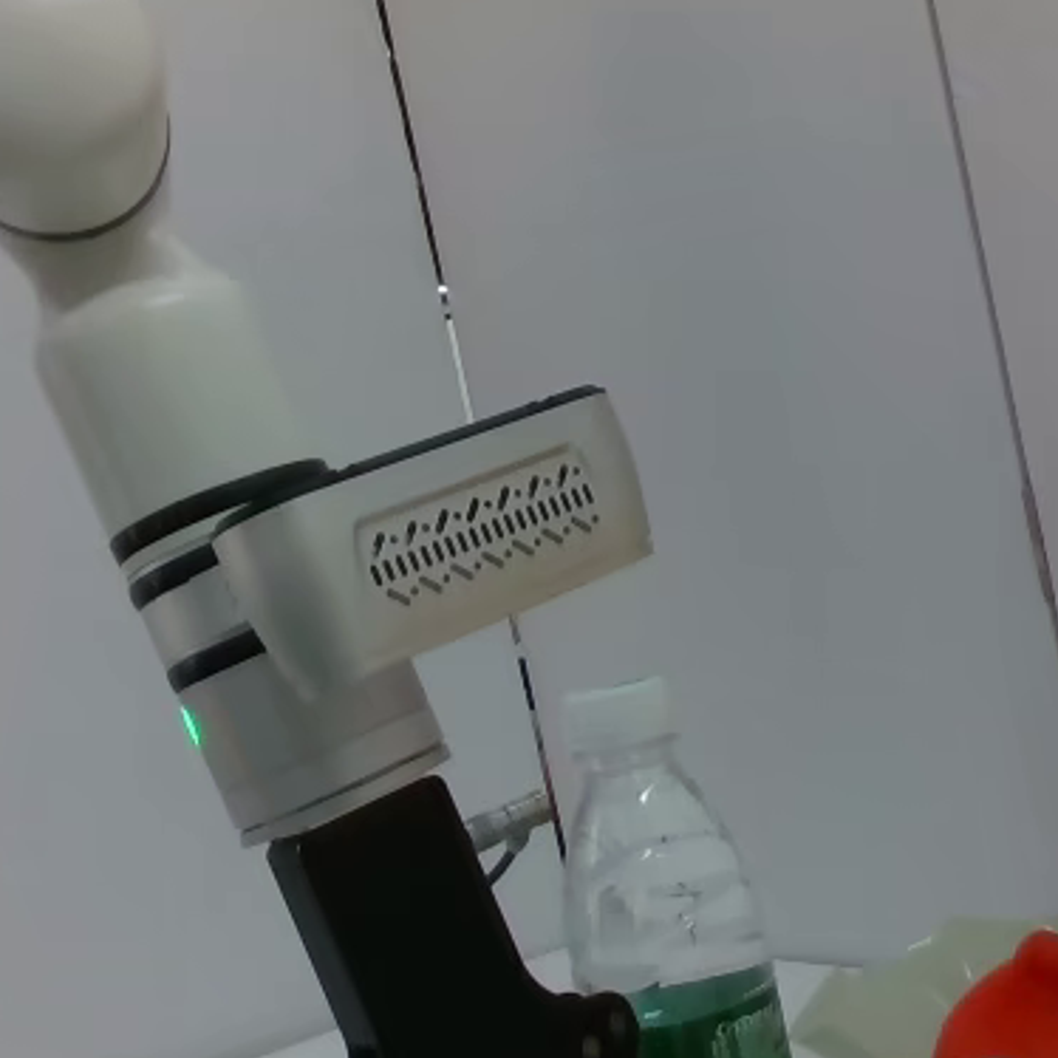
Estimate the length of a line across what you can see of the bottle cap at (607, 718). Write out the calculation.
Physical span ≈ 3.0 cm
Opposite edges: (567, 726), (667, 707)
Span in the image = √((667 − 567)² + (726 − 707)²) = 102 px
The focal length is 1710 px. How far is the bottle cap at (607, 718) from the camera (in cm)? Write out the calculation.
Depth = focal length × physical span ÷ span in the image = 1710 × 3.0 ÷ 102 = 50.3 cm
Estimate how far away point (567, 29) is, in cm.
87.3
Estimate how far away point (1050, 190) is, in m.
0.66
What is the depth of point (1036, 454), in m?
0.69
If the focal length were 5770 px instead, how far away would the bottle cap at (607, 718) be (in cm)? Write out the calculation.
Depth = focal length × physical span ÷ span in the image = 5770 × 3.0 ÷ 102 = 169.7 cm
